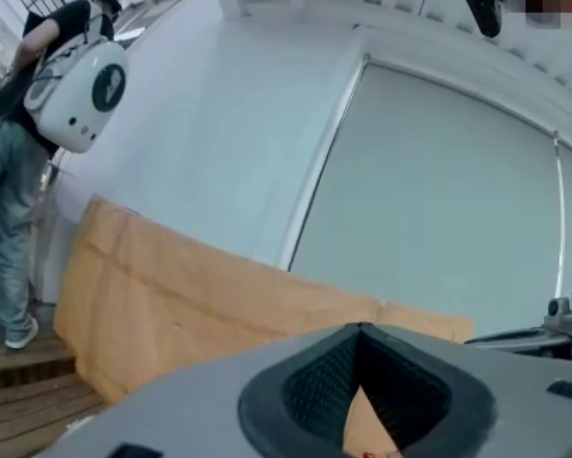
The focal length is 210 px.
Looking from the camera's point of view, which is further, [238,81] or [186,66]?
[186,66]

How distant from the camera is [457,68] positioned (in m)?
0.926

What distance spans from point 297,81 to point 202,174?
2.325ft

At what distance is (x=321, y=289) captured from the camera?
74.6cm

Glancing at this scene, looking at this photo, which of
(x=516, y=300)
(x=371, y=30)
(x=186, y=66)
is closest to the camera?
(x=516, y=300)

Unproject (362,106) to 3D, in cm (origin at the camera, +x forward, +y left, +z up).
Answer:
(113.5, -43.4, 76.6)

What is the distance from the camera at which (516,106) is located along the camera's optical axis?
81.4 centimetres

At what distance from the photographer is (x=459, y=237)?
0.854 meters

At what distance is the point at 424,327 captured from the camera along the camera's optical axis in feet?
2.048

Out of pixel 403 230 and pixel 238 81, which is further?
pixel 238 81

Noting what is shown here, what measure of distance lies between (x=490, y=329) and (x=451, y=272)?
0.409 m

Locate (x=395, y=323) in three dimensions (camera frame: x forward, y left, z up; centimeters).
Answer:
(65.4, -37.0, -34.8)

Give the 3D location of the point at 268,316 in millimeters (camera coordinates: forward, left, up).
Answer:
(762, 73, -313)

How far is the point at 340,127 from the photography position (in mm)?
1129

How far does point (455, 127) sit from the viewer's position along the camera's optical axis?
3.196ft

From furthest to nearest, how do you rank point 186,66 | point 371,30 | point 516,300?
point 186,66
point 371,30
point 516,300

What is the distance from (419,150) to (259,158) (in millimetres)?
874

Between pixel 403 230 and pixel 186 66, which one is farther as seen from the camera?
pixel 186 66

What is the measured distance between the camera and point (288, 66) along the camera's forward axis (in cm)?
109.9

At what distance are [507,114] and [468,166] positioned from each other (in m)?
0.751

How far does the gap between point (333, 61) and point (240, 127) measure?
688mm

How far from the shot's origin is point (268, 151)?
3.185ft

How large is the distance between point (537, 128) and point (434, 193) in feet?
4.136
